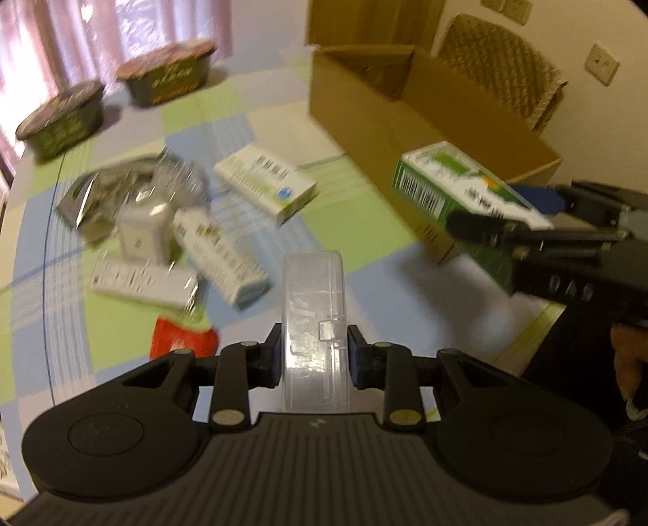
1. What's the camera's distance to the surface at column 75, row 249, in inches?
About 12.3 in.
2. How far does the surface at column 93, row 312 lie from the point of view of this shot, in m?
About 0.275 m.
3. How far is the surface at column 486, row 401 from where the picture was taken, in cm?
About 6.0 cm.
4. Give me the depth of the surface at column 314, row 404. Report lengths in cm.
About 11.9 cm.
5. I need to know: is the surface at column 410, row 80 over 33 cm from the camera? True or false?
True.
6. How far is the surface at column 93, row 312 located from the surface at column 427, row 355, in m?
About 0.371 m.
